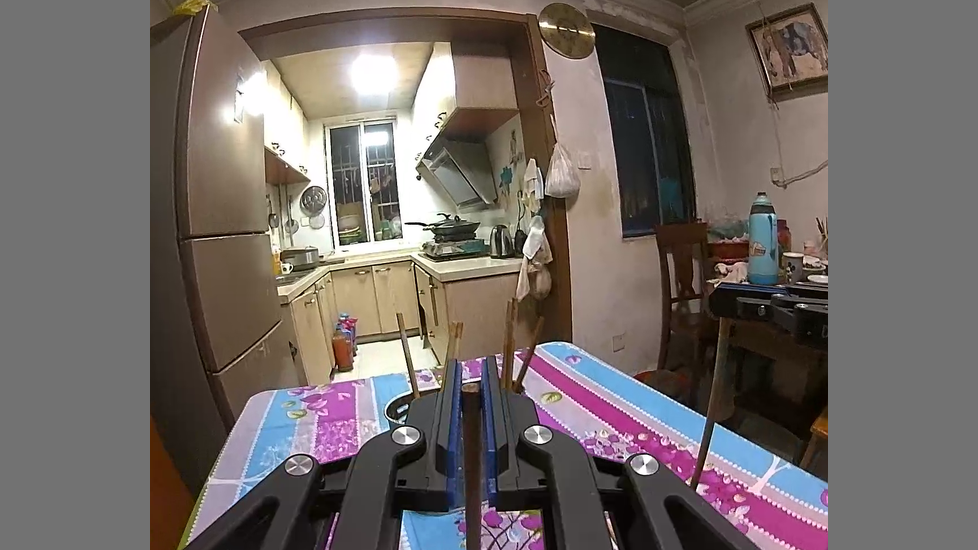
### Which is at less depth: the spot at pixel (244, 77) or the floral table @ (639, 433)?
the floral table @ (639, 433)

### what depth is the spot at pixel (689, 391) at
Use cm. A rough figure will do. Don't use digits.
one hundred fifty-eight centimetres

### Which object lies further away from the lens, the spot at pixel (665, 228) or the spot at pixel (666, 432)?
the spot at pixel (665, 228)

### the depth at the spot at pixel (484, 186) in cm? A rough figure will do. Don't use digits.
two hundred thirty-nine centimetres

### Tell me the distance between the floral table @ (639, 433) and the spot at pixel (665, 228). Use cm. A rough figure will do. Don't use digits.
one hundred seventy centimetres

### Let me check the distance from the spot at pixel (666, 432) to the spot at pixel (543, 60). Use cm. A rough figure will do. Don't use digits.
one hundred seventy centimetres

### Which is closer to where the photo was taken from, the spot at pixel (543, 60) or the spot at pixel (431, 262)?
the spot at pixel (543, 60)

